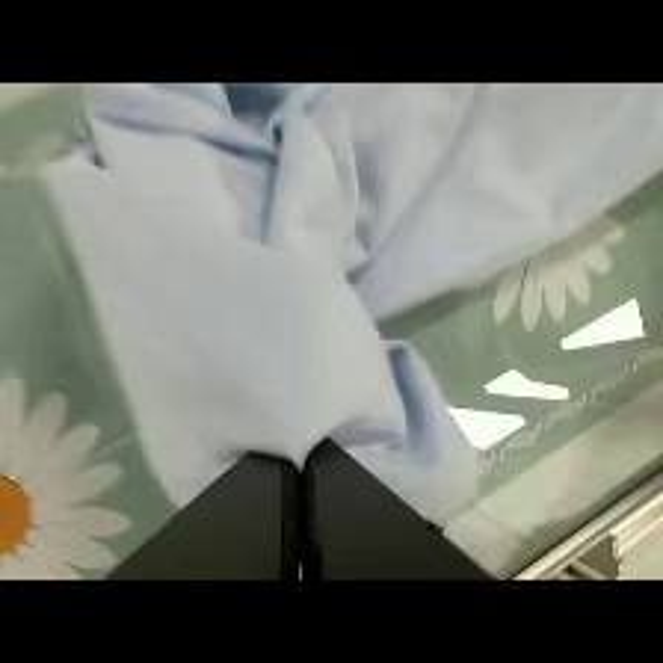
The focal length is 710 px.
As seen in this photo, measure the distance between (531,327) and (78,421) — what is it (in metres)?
0.246

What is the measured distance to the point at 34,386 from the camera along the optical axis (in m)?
0.303

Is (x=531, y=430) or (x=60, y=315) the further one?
(x=531, y=430)

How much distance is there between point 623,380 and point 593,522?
9.0 cm

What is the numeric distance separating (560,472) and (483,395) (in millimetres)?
77

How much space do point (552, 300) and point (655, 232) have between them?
0.084m

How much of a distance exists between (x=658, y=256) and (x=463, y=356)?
14.6 centimetres

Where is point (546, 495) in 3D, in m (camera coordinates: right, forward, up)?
(0.140, 0.421, -0.091)

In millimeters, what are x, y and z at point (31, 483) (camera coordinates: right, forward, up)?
(-120, 308, -61)

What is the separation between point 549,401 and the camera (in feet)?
1.348

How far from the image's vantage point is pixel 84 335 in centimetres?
30.5

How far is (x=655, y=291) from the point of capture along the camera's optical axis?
43.0cm

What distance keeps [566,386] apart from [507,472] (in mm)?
61

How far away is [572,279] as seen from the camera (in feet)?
1.325

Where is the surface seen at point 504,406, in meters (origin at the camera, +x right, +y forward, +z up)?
(0.110, 0.400, -0.036)

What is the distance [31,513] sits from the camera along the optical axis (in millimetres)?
310

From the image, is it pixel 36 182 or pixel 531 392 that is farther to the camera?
pixel 531 392

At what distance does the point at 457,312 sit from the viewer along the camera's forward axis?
379 mm

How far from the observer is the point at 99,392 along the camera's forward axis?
312mm

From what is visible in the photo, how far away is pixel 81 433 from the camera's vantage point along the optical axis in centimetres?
31.3
